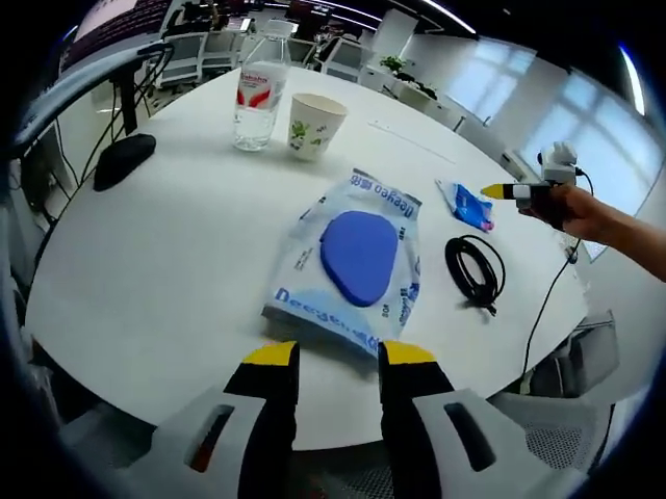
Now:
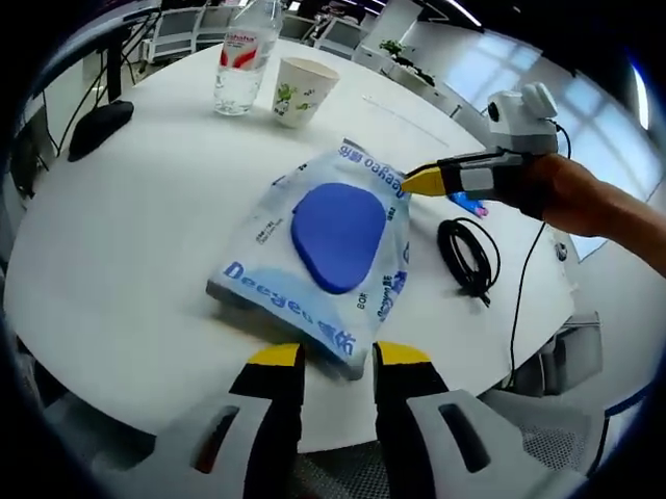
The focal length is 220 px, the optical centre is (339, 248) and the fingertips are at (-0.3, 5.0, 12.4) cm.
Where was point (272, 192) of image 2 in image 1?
[300, 226]
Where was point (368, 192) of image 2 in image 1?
[381, 217]
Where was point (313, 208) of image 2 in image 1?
[337, 236]
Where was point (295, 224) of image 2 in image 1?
[323, 251]
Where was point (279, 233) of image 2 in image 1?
[312, 260]
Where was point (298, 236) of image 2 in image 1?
[327, 261]
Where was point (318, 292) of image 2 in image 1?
[350, 306]
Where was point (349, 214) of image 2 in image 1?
[367, 239]
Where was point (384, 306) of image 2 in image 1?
[404, 313]
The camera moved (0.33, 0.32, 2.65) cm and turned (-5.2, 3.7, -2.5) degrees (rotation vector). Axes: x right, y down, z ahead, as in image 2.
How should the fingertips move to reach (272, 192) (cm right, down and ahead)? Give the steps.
In image 1: (300, 226)
Lens distortion: too large to triangulate
Depth by eye ≈ 16.0 cm
Right of the camera ≈ -5.2 cm
Down from the camera ≈ -4.2 cm
Offset = (right, down, depth) − fingertips = (-5.2, -4.2, 16.0) − (-0.3, 5.0, 12.4) = (-4.9, -9.2, 3.6) cm
Would closing now pinch that exact spot? no
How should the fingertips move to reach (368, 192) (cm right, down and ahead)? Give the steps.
In image 1: (381, 217)
Lens distortion: small
Without the rotation = (381, 217) rotated by (5.2, -3.7, 2.5) degrees = (369, 198)
Shift in y = 198 − 192 = 6 px, too small to triangulate
Depth by eye ≈ 20.6 cm
Right of the camera = (x − centre x) × depth / focal length = (368 − 339) × 20.6 / 220 = 2.7 cm
Down from the camera = (y − centre y) × depth / focal length = (192 − 248) × 20.6 / 220 = -5.2 cm
Offset = (right, down, depth) − fingertips = (2.7, -5.2, 20.6) − (-0.3, 5.0, 12.4) = (3.0, -10.2, 8.2) cm
Would closing now pinch that exact spot? no
